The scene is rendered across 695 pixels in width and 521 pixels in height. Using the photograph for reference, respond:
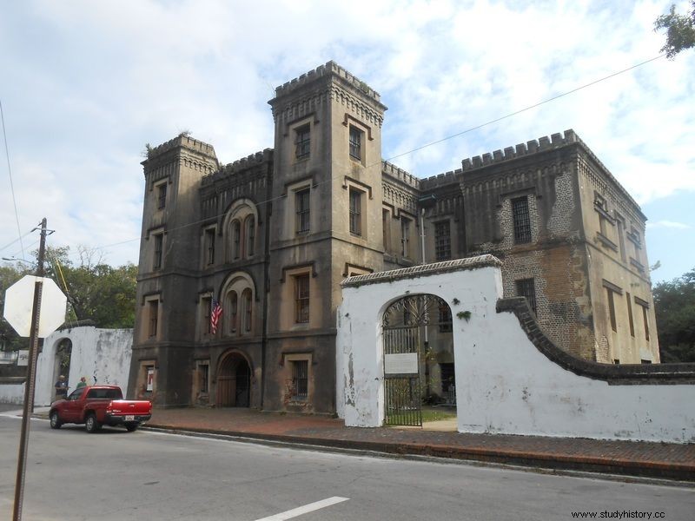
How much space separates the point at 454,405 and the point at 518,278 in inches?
241

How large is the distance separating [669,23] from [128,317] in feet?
141

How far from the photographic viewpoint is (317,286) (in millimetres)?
21047

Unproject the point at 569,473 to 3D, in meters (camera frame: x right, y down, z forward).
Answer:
(4.03, 3.87, 9.64)

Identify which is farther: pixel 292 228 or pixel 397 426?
pixel 292 228

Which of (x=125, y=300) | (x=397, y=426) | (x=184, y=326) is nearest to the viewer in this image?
(x=397, y=426)

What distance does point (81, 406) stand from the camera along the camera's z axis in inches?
702

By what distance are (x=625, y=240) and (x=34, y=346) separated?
27480 millimetres

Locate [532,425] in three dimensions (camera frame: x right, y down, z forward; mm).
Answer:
(4448, 3948, 12734)

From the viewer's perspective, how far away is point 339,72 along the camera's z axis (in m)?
22.7

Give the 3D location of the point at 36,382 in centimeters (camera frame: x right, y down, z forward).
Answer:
(-1910, 751, 3266)

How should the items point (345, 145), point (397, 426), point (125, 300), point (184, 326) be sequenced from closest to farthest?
point (397, 426) < point (345, 145) < point (184, 326) < point (125, 300)

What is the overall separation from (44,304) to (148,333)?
22.1 m

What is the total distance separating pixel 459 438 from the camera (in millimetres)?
12781

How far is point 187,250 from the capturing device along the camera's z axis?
27.6m

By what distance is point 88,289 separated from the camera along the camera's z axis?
1741 inches

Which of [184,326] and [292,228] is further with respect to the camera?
[184,326]

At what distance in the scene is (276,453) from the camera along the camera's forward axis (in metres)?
12.5

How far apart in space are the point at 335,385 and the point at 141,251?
15188 millimetres

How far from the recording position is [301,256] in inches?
859

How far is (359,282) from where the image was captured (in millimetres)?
16703

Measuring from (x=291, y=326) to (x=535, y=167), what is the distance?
1269cm

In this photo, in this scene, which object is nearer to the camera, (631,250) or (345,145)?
(345,145)
